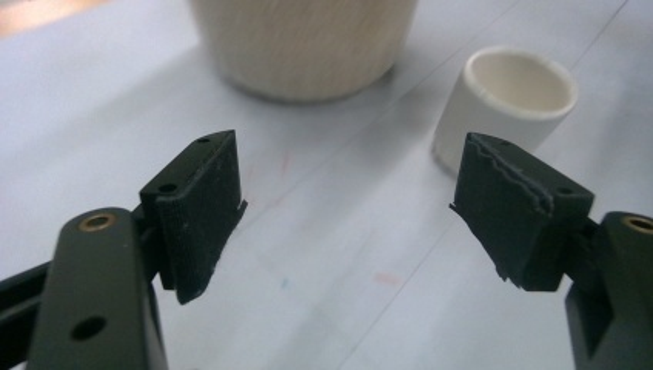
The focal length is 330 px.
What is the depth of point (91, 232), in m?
0.07
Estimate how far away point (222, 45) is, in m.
0.23
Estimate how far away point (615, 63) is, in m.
0.33
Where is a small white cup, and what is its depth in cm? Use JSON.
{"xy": [507, 93], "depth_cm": 22.1}
